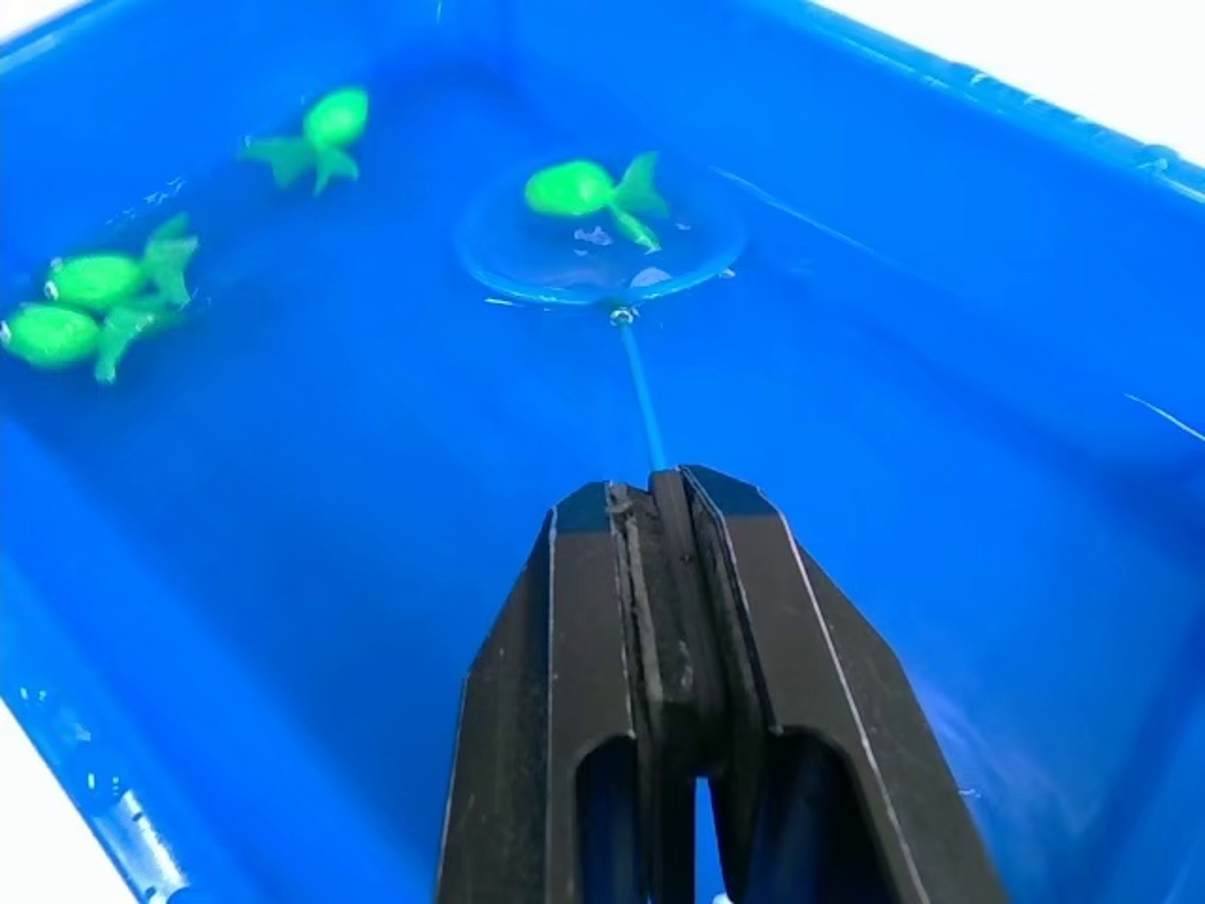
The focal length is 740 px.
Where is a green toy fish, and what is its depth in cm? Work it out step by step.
Location: (567, 189)
Opposite edges: (542, 213), (662, 201)
Apparent size = √((662 − 542)² + (213 − 201)²) = 121 px
True size ≈ 3.2 cm
Depth = focal length × true size / apparent size = 740 × 3.2 / 121 = 19.6 cm
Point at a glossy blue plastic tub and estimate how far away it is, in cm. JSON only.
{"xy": [1036, 471], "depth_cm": 16.7}
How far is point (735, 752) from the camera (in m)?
0.061
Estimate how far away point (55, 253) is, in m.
0.197
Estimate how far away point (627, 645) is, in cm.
6.2
